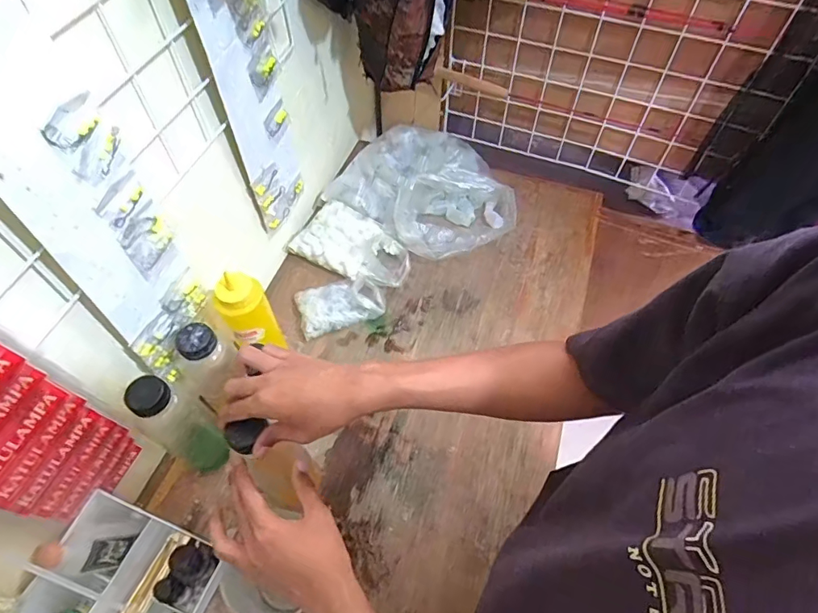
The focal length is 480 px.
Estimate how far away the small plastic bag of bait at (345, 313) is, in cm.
75.3
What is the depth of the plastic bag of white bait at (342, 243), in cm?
80.6
